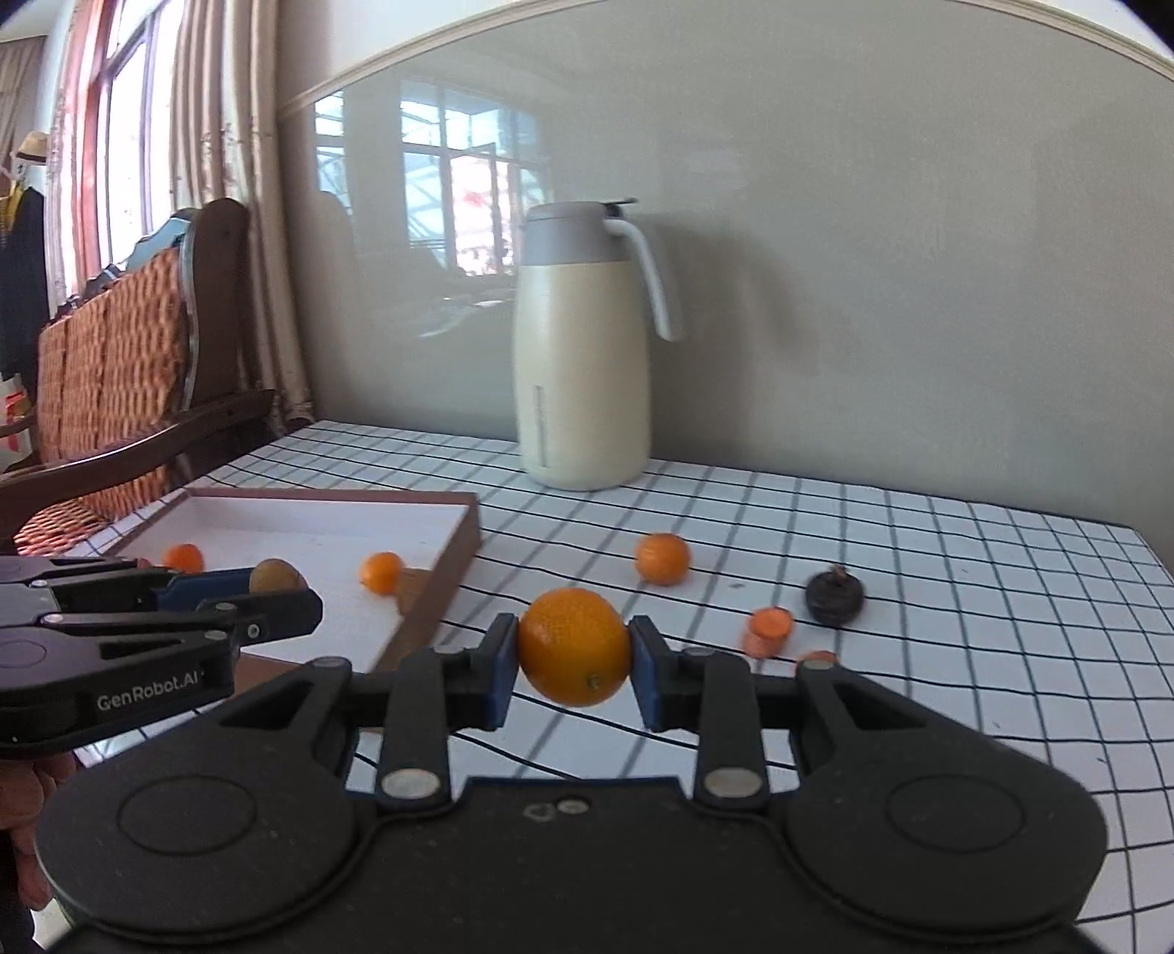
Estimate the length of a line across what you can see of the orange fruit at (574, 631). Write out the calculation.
Actual span ≈ 3.1 cm
Edges: (574, 588), (574, 707)
Span in pixels = 707 - 588 = 119 px
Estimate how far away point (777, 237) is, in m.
0.480
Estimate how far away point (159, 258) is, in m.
0.687
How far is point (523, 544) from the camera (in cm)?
45.1
